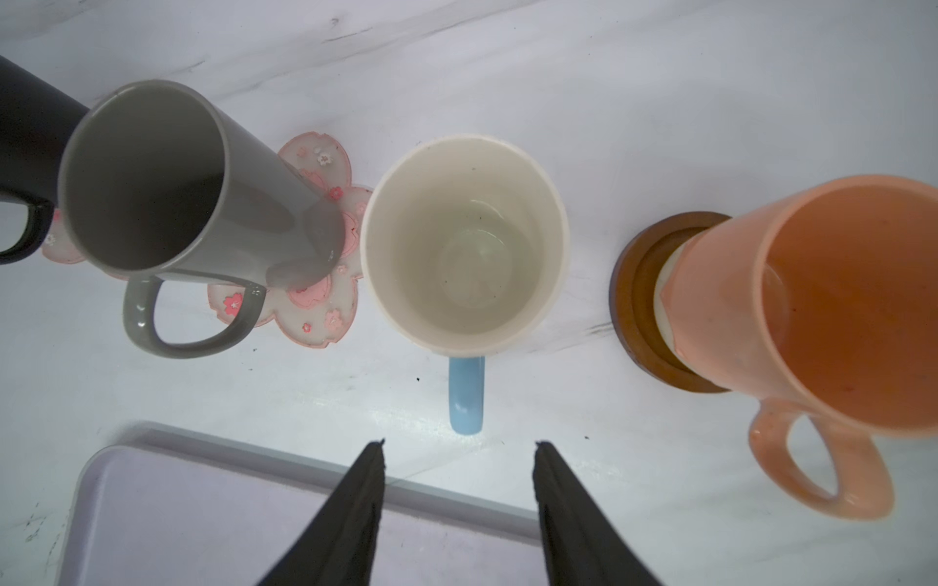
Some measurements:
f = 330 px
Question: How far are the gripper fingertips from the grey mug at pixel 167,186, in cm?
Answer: The distance separating the grey mug at pixel 167,186 from the fingertips is 19.5 cm.

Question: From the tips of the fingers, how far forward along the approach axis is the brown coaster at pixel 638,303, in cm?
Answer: Ignoring sideways offset, the brown coaster at pixel 638,303 is ahead of the fingertips along the gripper's axis by 12.3 cm.

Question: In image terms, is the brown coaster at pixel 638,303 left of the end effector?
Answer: Nope

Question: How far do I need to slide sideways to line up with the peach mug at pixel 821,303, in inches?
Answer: The arm's lateral step to align the jaws with the peach mug at pixel 821,303 is 7.8 in right.

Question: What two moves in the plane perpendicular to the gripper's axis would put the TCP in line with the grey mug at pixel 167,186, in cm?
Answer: In the gripper's own frame, pointing the fingers straight at the grey mug at pixel 167,186 calls for a shift of 15.3 cm left and 5.3 cm up.

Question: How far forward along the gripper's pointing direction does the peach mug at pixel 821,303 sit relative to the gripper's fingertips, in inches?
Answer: Measured along the approach axis, the fingertips are short of the peach mug at pixel 821,303 by 3.7 in.

